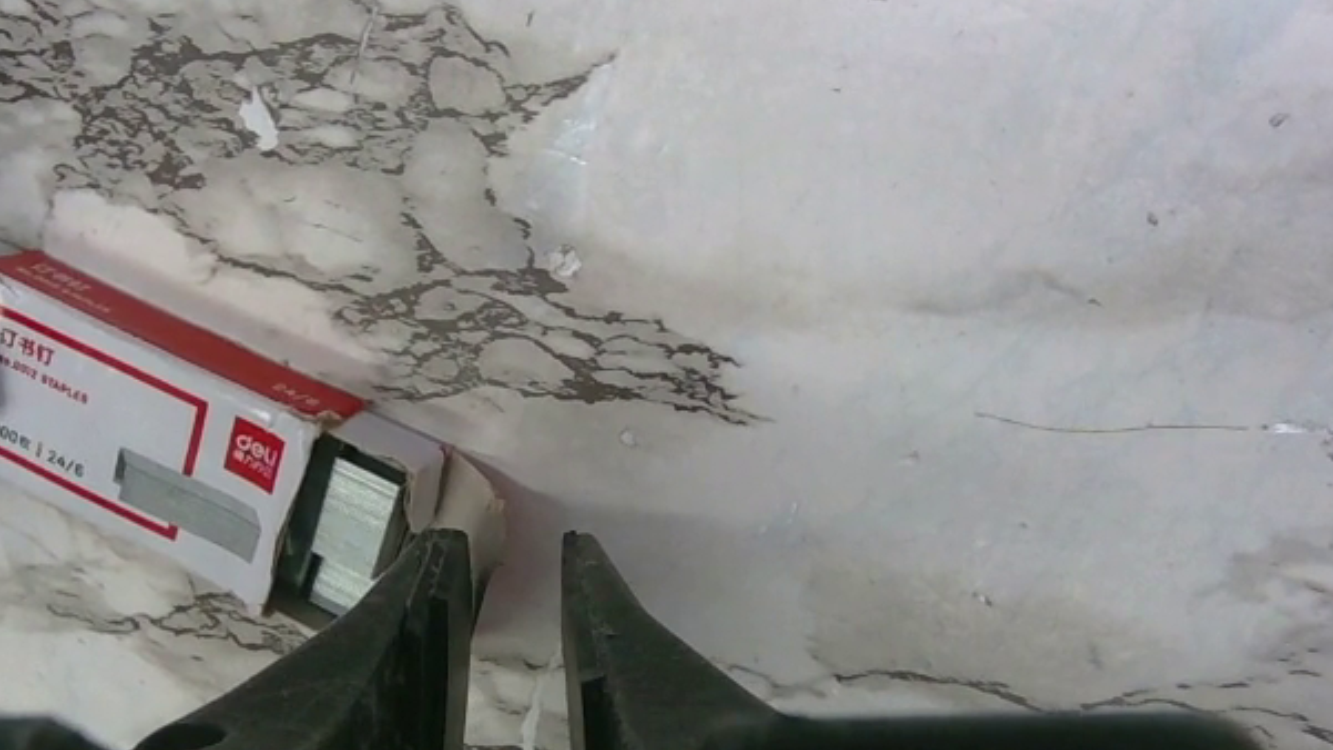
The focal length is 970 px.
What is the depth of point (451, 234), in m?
0.15
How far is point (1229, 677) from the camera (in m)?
0.14
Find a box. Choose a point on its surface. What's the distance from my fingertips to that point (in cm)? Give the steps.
Where the fingertips would meet: at (512, 552), depth ≈ 14.9 cm
Box: at (165, 433), depth ≈ 15.8 cm
Ahead = object depth - fingertip depth = 15.8 - 14.9 = 0.9 cm
Right of the fingertips ≈ -5.7 cm
Down from the fingertips ≈ -1.8 cm
Straight-line distance = sqrt(ahead^2 + right^2 + down^2) = sqrt(0.9^2 + (-5.7)^2 + (-1.8)^2) = 6.0 cm
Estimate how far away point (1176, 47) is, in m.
0.12
